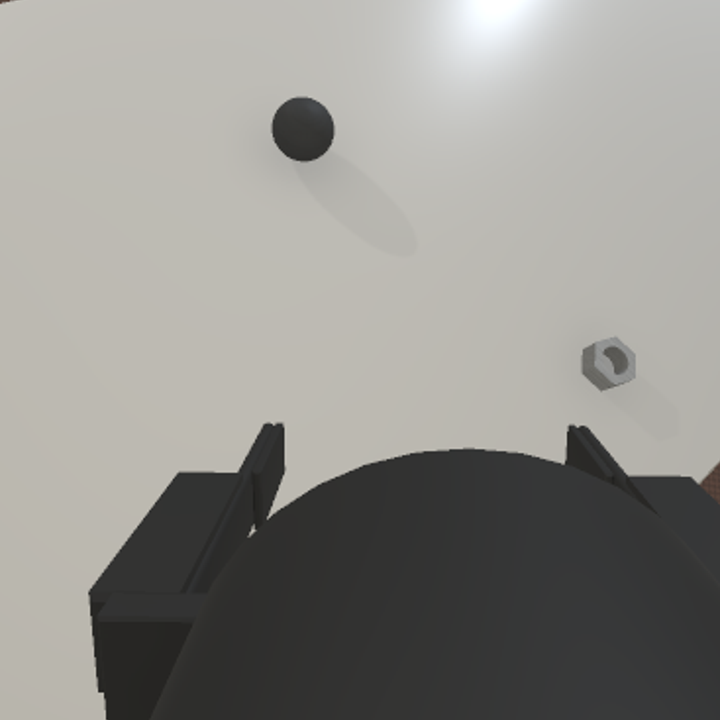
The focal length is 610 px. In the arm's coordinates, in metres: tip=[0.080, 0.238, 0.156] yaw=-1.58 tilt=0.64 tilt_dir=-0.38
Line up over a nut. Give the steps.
Nut: at (615, 356)
Going straight down, the gripper lands at: (308, 508)
Error right in the image ~ 0.214 m
Error up in the image ~ 0.111 m
Image right, in the arm's axes = (cos(yaw), sin(yaw)) = (cos(-1.58), sin(-1.58)) = (-0.009, -1.000)
Image up, in the arm's axes = (-sin(yaw), cos(yaw)) = (1.000, -0.009)
Move = error right * image right + error up * image up = 0.214 * (-0.009, -1.000) + 0.111 * (1.000, -0.009) = (0.109, -0.215) m
Target = tip + move = (0.080, 0.238) + (0.109, -0.215) = (0.189, 0.023) m
Length of the move = sqrt(0.109**2 + (-0.215)**2) = 0.241 m
Lined up before moving (within 0.02 m)? 0.241 >= 0.02, so no
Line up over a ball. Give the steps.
Ball: at (303, 128)
Going straight down, the gripper lands at: (308, 508)
Error right in the image ~ -0.025 m
Error up in the image ~ 0.234 m
Image right, in the arm's axes = (cos(yaw), sin(yaw)) = (cos(-1.58), sin(-1.58)) = (-0.009, -1.000)
Image up, in the arm's axes = (-sin(yaw), cos(yaw)) = (1.000, -0.009)
Move = error right * image right + error up * image up = -0.025 * (-0.009, -1.000) + 0.234 * (1.000, -0.009) = (0.234, 0.023) m
Target = tip + move = (0.080, 0.238) + (0.234, 0.023) = (0.314, 0.261) m
Length of the move = sqrt(0.234**2 + 0.023**2) = 0.235 m
Lined up before moving (within 0.02 m)? 0.235 >= 0.02, so no
